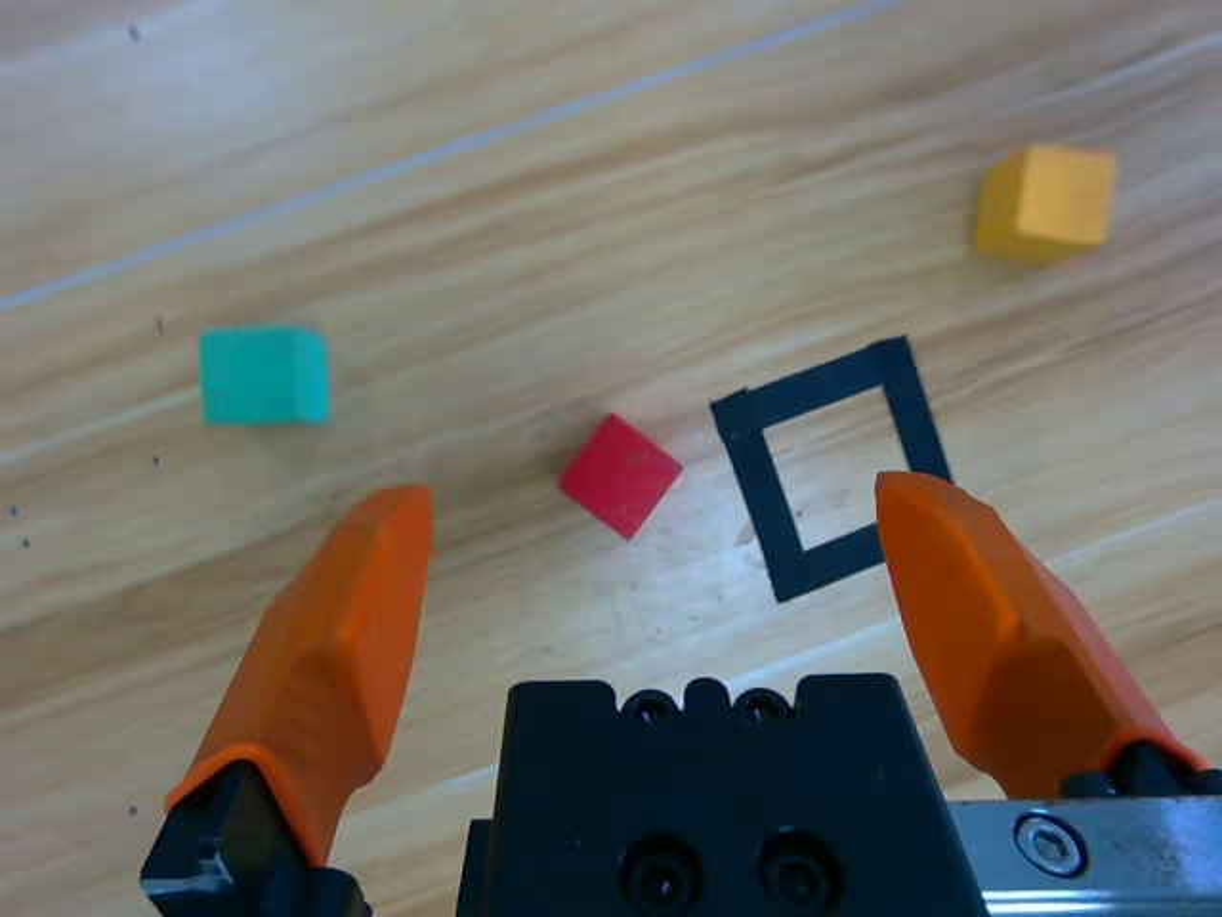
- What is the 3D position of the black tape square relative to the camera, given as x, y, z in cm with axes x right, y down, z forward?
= (13.4, -4.9, 36.4)
